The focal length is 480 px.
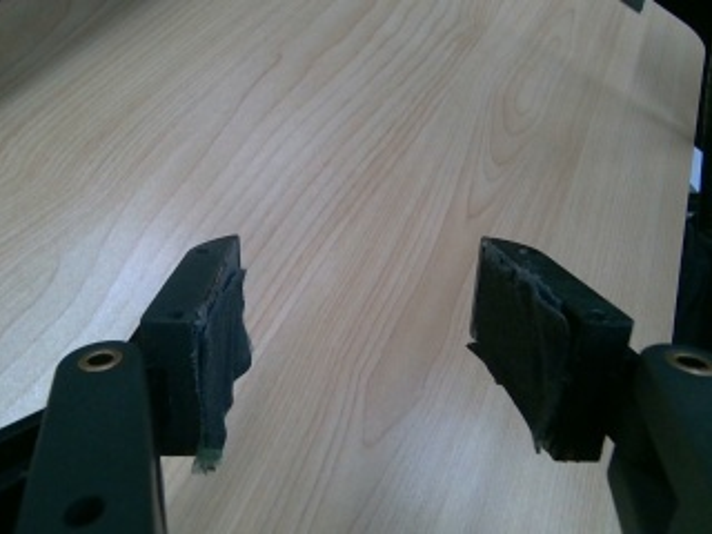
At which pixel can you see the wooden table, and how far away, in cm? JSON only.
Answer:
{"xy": [341, 123], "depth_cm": 24.6}

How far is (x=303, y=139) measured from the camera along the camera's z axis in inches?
9.16

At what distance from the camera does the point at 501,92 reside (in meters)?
0.309

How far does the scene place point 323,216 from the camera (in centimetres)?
21.8

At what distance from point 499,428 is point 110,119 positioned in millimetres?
210

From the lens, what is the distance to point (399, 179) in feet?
0.805

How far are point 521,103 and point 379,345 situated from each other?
199mm

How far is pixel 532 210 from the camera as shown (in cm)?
27.4

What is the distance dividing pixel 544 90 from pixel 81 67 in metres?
0.277

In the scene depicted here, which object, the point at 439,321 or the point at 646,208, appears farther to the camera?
the point at 646,208

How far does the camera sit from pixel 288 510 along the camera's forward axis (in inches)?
6.34

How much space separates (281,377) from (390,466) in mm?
52

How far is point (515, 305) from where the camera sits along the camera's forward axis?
0.092m

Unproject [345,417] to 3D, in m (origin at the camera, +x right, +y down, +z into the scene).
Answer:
(-0.004, 0.057, 0.183)

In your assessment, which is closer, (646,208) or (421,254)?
(421,254)

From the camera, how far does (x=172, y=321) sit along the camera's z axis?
69 mm

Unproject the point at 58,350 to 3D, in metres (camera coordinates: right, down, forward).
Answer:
(-0.100, 0.028, 0.153)

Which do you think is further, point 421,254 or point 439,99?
point 439,99
